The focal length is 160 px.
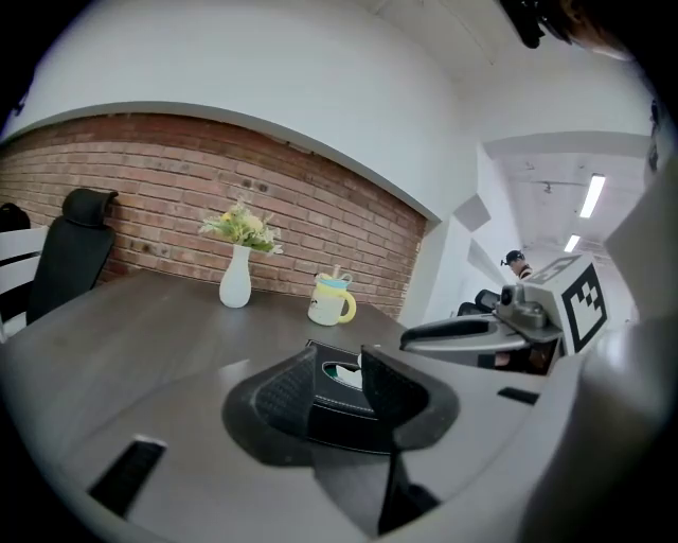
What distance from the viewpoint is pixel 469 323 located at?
0.136m

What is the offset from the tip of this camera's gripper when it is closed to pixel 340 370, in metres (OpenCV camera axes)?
(-0.008, 0.090, 0.101)

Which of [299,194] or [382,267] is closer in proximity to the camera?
[299,194]

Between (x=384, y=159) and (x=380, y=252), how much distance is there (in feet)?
1.705

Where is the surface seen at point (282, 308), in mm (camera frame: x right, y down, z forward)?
(-226, 138, 587)

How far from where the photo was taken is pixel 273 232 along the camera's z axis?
52.6cm

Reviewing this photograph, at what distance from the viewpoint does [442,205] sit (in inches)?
37.09

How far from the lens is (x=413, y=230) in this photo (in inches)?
41.40

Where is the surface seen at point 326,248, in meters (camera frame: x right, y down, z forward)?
(-0.071, -0.119, 0.794)

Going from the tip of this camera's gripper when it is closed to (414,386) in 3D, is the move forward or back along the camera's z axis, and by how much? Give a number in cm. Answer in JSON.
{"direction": "back", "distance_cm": 5.6}

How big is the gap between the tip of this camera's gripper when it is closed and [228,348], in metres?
0.334

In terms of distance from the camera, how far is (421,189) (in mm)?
823

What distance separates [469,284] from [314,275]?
77.45 inches

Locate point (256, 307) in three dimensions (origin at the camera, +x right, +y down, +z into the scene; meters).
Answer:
(-0.301, 0.125, 0.529)

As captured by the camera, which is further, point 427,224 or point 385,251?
point 427,224

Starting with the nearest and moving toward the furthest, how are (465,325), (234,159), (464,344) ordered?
(464,344), (465,325), (234,159)

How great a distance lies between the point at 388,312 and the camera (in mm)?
1110

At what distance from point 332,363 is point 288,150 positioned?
2.682 ft

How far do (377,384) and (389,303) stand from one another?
1078mm

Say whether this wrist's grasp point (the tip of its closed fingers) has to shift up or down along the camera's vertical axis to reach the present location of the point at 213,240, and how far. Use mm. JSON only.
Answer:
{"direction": "up", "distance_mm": 187}

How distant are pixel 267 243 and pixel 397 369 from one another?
511 millimetres

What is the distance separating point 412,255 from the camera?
1099mm

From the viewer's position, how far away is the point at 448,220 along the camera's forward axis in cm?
93.7

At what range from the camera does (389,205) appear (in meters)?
0.911

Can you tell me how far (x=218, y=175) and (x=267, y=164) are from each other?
21.1 cm

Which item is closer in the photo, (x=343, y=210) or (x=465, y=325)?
(x=465, y=325)

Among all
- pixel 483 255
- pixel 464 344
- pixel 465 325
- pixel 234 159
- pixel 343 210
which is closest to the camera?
pixel 464 344
